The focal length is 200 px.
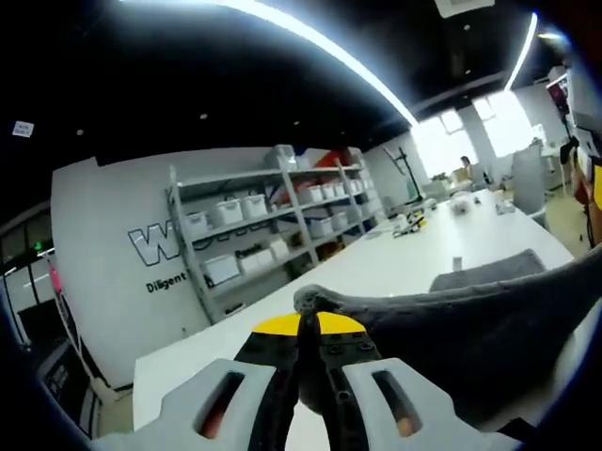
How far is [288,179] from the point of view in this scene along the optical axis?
8.867ft

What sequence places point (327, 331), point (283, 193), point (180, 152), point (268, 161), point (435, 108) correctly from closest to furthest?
point (327, 331)
point (180, 152)
point (268, 161)
point (283, 193)
point (435, 108)

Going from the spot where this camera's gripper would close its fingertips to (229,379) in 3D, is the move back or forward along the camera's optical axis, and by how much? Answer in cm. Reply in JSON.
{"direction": "back", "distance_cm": 7.2}

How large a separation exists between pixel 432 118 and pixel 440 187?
347.6cm

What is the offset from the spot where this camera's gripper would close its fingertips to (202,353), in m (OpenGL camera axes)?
(-0.322, -0.362, -0.355)

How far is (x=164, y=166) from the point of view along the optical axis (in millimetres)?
2130

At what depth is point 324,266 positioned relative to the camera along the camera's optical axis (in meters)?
1.16

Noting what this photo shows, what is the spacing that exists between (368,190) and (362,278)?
414.9 cm

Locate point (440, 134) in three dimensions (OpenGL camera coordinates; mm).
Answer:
(3888, 2570, -4274)

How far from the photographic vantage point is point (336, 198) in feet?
11.34

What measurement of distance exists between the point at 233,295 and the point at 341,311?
256.5cm

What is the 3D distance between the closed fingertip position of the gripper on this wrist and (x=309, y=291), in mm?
12

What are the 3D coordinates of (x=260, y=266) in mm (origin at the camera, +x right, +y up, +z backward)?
(-546, -512, -2394)

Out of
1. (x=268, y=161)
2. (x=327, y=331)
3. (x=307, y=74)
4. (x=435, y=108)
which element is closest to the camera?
(x=327, y=331)

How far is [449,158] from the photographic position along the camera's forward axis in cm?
428.5

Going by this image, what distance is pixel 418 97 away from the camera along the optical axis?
137.26 inches

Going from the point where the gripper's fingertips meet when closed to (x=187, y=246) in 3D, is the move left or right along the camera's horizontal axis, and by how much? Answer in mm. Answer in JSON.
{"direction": "left", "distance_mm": 1076}

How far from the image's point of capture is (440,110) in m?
3.95

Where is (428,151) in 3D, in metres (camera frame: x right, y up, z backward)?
(3.592, 2.118, -4.679)

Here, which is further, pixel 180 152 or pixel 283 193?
pixel 283 193

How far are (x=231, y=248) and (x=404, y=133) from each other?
221.27 inches

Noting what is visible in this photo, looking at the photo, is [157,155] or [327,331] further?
[157,155]

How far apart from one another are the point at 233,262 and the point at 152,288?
1.07m

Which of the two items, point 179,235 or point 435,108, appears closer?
point 179,235

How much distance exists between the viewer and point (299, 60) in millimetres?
1760

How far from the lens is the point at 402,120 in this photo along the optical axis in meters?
4.42

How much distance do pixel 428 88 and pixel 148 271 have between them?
6.11 m
